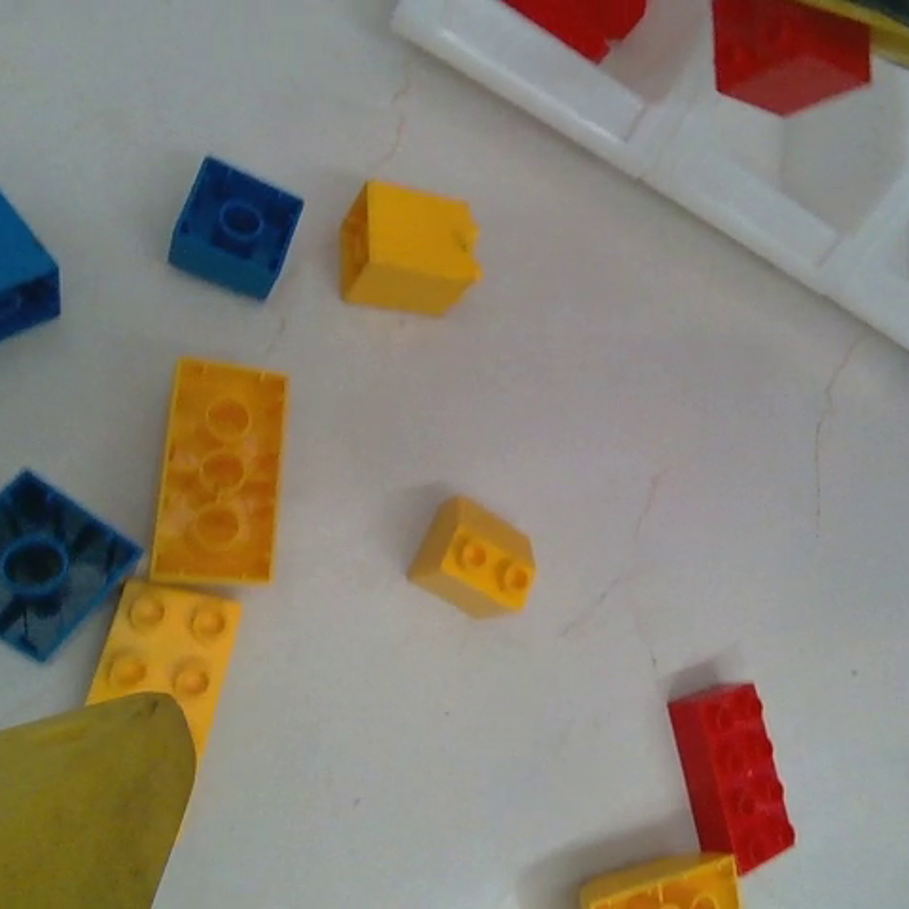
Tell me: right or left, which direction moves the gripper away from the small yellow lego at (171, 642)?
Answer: right
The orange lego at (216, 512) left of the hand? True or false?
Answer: true
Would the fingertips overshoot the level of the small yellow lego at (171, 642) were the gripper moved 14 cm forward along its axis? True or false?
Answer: true
